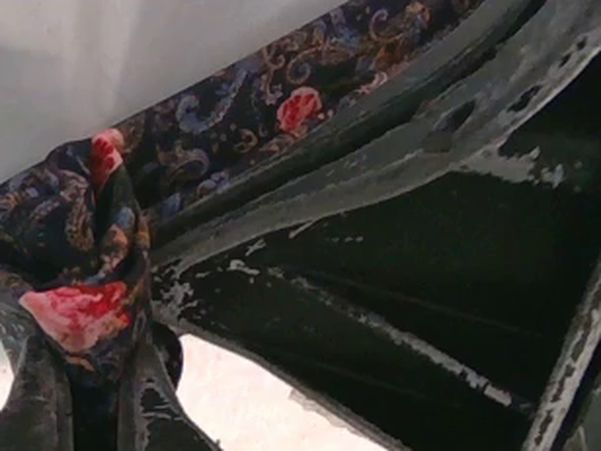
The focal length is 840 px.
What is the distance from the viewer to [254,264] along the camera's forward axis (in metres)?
0.15

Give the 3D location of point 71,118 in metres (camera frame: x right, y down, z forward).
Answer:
(-0.048, -0.023, 0.172)

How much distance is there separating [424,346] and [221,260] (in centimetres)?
3.7

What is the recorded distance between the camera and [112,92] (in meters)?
0.18

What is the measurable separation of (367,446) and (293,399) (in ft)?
0.12

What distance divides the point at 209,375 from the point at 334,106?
0.240ft

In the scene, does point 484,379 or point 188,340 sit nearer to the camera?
point 484,379

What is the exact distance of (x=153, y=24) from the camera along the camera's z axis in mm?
178

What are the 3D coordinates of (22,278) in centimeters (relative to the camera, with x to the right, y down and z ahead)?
(-4.3, 0.8, 12.6)

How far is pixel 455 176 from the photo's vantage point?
0.12 meters

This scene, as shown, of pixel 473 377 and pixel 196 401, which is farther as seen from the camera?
pixel 196 401

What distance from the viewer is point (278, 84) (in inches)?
7.67

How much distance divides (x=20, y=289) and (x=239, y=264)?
0.04 m

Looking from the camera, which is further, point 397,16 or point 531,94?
point 397,16

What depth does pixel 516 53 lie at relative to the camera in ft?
0.38

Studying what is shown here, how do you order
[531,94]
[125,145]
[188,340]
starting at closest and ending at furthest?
[531,94] → [125,145] → [188,340]

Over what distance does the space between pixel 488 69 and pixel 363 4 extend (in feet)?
0.29

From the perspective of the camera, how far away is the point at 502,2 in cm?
14.0

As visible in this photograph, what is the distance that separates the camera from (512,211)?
0.406ft

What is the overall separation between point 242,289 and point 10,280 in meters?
0.04

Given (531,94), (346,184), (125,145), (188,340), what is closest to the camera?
(531,94)

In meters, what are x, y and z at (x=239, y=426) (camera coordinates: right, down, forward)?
(-0.017, 0.053, 0.223)

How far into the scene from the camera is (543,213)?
0.12 metres
